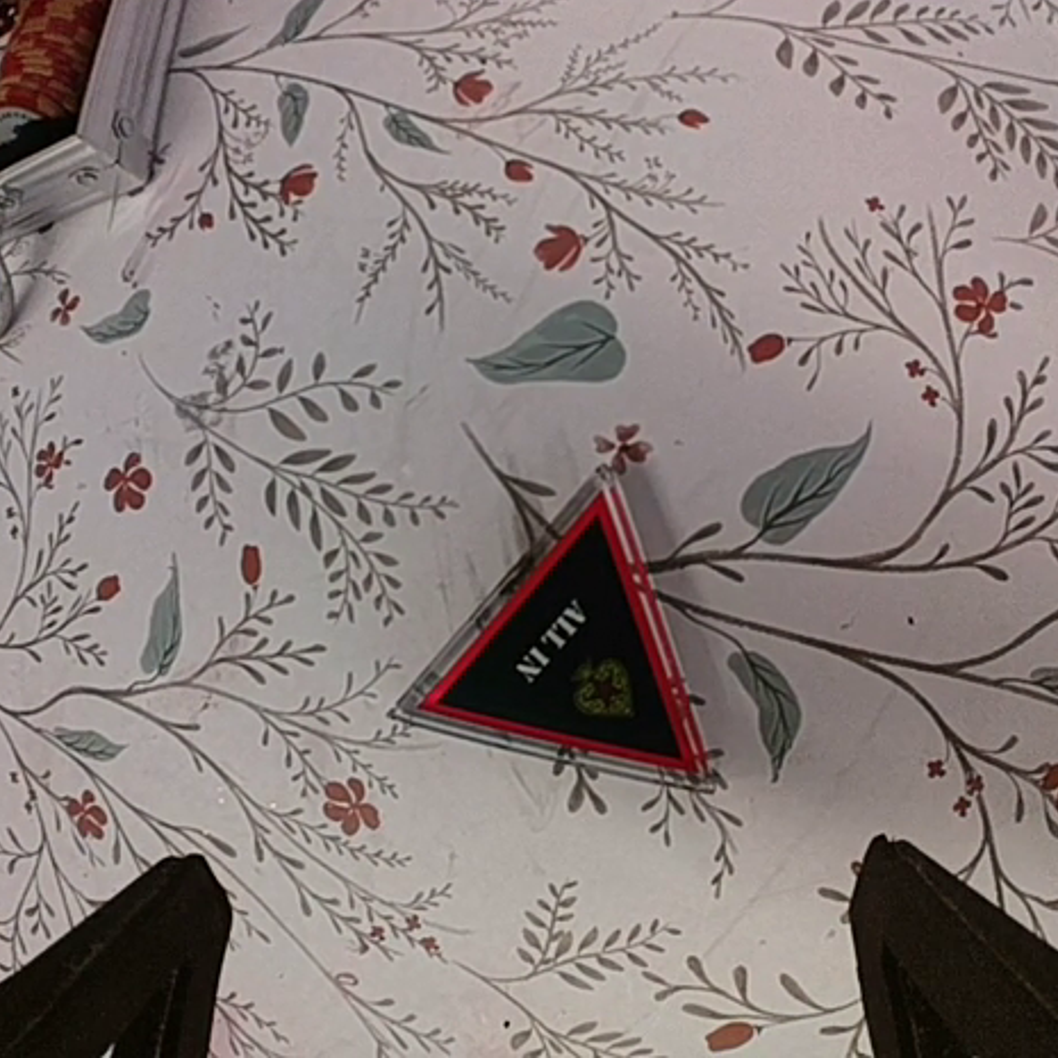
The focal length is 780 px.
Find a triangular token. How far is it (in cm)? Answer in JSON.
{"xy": [563, 660], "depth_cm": 15.7}
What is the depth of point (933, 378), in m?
0.149
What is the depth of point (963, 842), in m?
0.136
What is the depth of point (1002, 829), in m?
0.134
